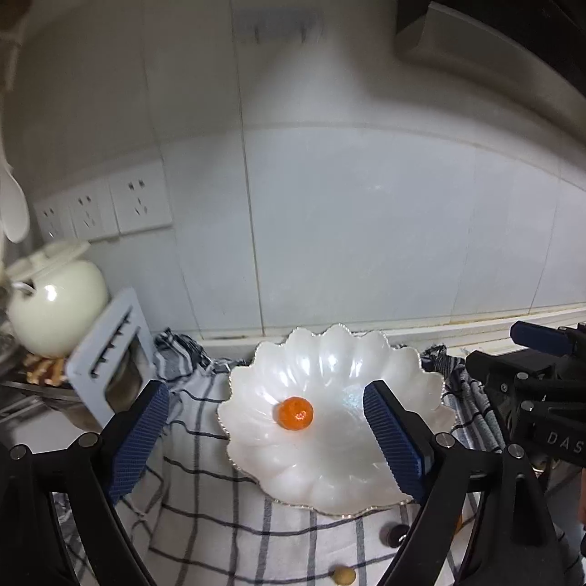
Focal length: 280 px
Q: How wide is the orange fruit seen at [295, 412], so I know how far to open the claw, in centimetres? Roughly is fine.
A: 5 cm
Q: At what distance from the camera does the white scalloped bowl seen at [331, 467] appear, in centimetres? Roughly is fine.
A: 28 cm
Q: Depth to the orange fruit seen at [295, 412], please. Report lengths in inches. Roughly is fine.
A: 13 in
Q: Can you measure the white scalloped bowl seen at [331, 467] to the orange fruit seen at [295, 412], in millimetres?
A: 83 mm
